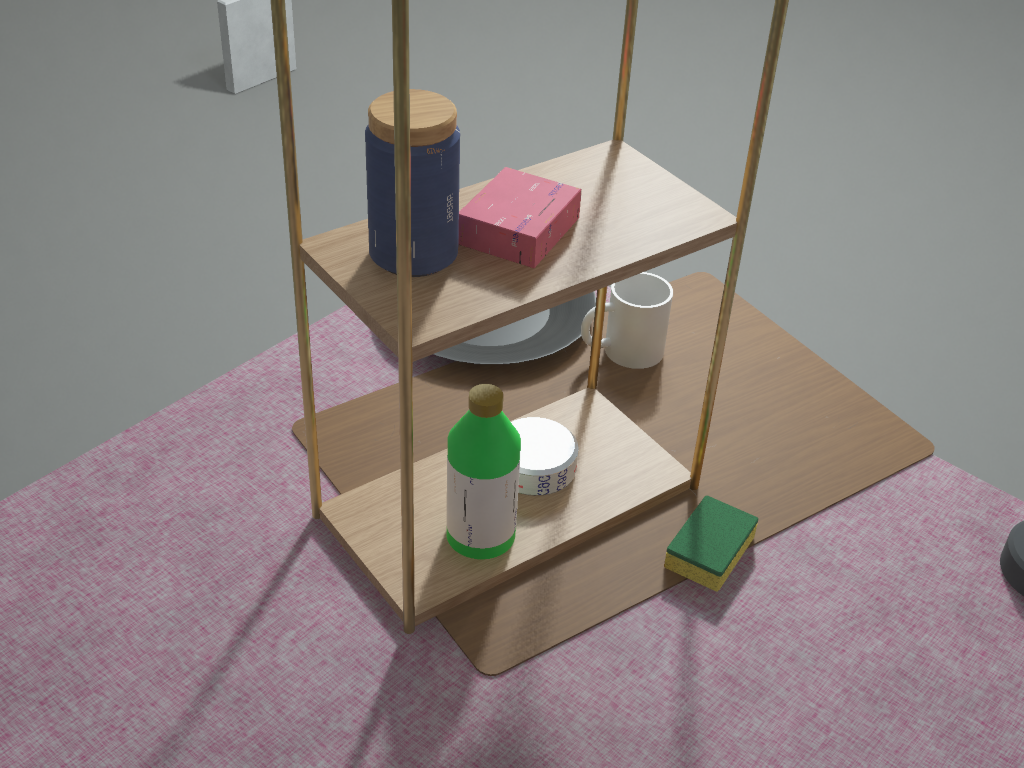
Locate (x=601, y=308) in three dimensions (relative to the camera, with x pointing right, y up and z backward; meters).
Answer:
(0.092, 0.078, -1.319)

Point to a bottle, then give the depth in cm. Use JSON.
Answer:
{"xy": [483, 477], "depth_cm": 112.3}

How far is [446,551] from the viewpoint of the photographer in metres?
1.195

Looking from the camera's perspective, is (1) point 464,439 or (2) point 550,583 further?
(2) point 550,583

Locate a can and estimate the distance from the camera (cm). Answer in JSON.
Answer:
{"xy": [545, 456], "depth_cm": 125.0}

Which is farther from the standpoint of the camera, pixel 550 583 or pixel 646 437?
pixel 646 437

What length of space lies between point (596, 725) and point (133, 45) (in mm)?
2916

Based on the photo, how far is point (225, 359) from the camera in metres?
2.459

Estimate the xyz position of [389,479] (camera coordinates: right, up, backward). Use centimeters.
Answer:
(-12.1, -9.4, -126.6)

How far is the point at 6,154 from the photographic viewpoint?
3015 mm

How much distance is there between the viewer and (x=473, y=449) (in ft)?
3.649

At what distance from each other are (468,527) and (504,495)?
49mm

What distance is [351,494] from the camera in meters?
1.248

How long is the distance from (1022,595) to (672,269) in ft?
5.341

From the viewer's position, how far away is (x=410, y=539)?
41.73 inches

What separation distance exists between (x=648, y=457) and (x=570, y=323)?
0.235 m

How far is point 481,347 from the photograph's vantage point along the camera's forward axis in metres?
1.449

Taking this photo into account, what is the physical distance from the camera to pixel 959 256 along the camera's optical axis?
284.7 cm

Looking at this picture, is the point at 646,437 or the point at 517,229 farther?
the point at 646,437
